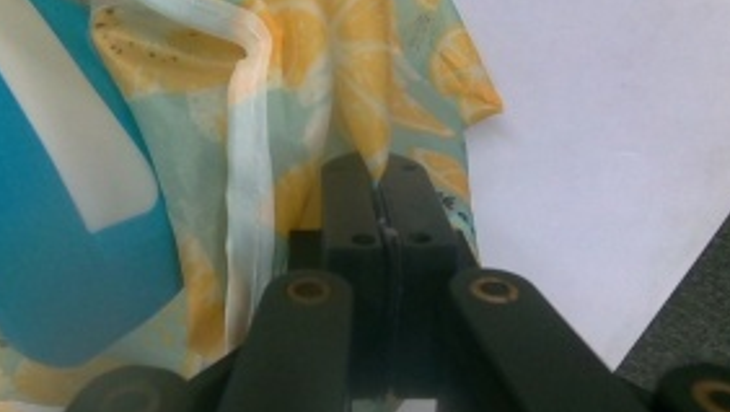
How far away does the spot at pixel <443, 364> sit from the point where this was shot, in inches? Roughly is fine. 3 in
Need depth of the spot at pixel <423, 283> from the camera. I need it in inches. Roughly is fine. 3 in
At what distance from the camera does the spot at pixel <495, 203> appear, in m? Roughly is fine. 0.31 m
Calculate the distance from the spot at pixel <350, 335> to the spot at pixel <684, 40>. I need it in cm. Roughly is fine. 31 cm
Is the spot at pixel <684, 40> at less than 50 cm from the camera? Yes
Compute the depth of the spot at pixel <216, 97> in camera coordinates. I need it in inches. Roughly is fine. 4 in
